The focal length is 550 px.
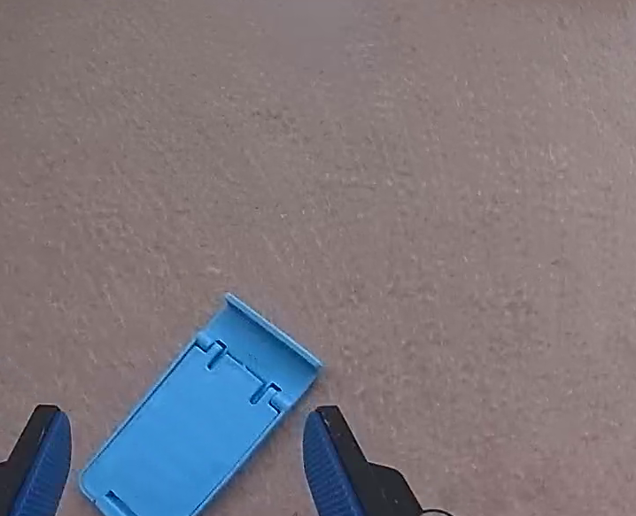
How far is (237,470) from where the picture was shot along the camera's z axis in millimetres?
145

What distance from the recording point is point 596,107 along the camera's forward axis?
0.19 metres

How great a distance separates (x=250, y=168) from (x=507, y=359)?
0.342 feet

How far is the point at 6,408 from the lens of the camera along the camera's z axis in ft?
0.51

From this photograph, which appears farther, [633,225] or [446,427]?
[633,225]

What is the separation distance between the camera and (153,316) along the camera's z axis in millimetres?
166

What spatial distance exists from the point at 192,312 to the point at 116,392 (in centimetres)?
3.5

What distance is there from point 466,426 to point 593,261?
0.230 ft

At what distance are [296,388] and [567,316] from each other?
0.292 ft

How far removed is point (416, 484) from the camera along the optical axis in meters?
0.15

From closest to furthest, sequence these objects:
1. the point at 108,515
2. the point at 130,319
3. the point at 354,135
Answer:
the point at 108,515 → the point at 130,319 → the point at 354,135

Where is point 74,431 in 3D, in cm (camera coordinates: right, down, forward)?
(-7.4, 5.5, 15.3)

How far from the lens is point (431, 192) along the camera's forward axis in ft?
0.58

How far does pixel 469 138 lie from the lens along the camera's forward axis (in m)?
0.18

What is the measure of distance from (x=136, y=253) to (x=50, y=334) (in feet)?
0.13

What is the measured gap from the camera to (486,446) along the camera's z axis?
0.15m

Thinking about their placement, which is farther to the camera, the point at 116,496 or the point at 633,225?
the point at 633,225

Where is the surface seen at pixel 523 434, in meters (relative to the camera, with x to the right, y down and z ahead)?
(0.063, 0.050, 0.150)

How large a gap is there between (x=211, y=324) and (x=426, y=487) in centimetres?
8.0

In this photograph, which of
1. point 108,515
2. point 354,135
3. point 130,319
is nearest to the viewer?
point 108,515

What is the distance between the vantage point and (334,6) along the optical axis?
0.21 metres

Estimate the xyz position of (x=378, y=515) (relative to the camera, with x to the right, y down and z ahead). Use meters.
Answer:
(0.012, 0.041, 0.082)
